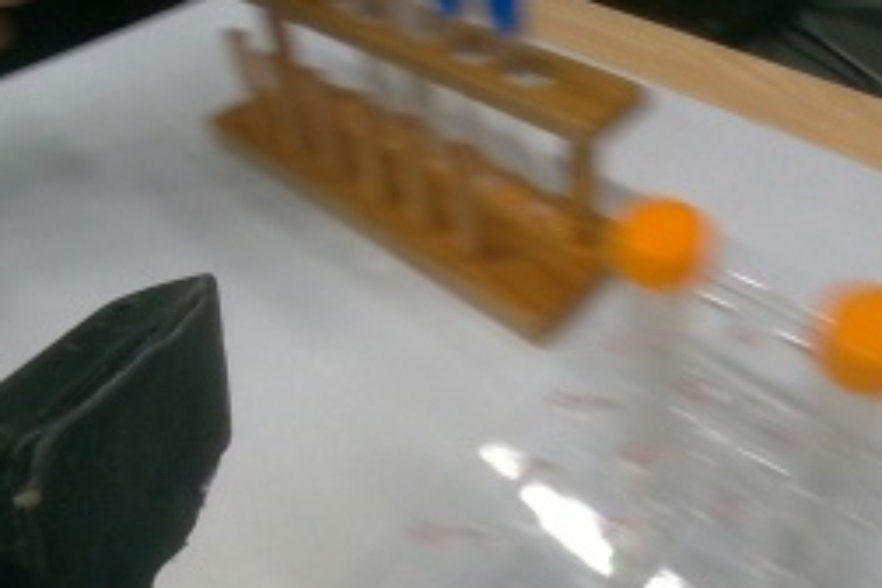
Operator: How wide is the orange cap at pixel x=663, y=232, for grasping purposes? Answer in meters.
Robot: 0.019 meters
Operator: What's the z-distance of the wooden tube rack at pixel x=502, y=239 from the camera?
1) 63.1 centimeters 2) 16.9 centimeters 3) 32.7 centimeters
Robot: 3
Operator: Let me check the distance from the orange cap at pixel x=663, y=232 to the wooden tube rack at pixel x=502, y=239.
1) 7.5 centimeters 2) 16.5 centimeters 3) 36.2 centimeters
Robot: 2
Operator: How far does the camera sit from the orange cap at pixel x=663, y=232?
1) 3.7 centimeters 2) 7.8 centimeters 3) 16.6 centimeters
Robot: 3
